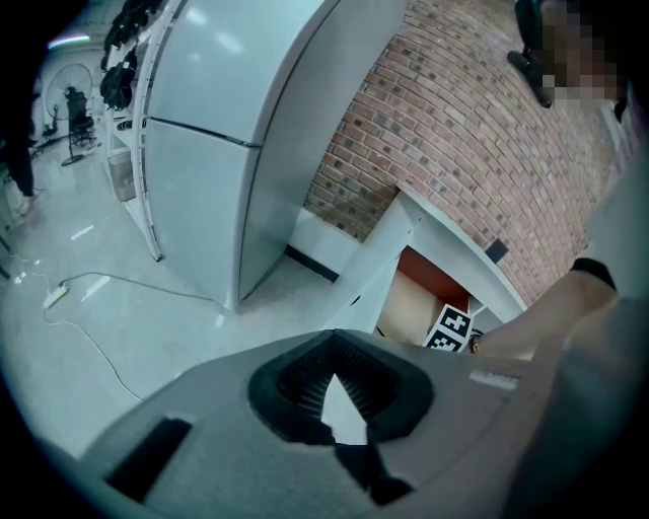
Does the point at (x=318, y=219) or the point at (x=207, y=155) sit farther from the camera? The point at (x=318, y=219)
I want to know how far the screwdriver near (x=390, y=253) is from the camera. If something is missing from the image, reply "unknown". unknown
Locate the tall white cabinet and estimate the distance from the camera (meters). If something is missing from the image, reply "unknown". (x=234, y=133), 0.202 m
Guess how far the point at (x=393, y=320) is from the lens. 0.379 m
